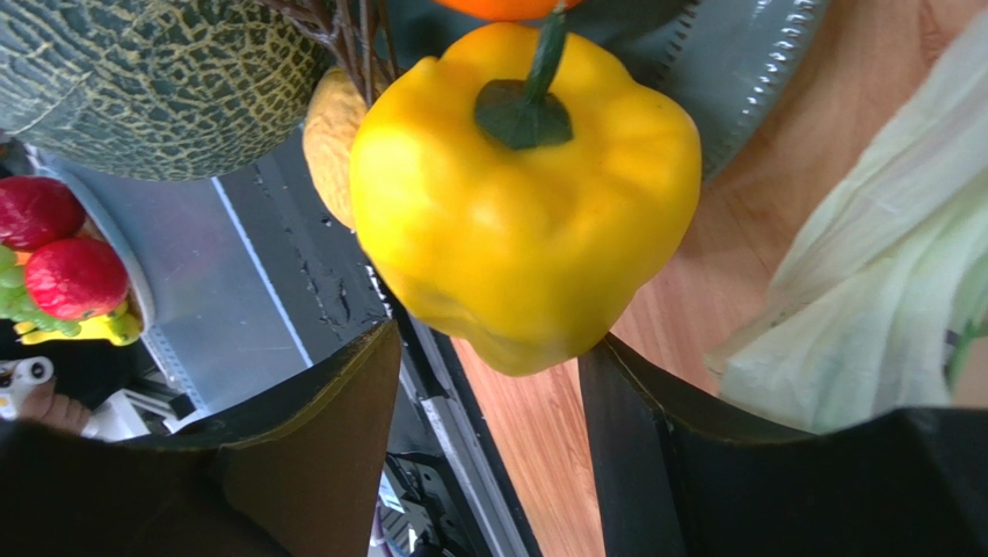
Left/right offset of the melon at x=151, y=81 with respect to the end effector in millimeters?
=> left 83
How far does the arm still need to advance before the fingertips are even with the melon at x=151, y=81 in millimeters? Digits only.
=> 33
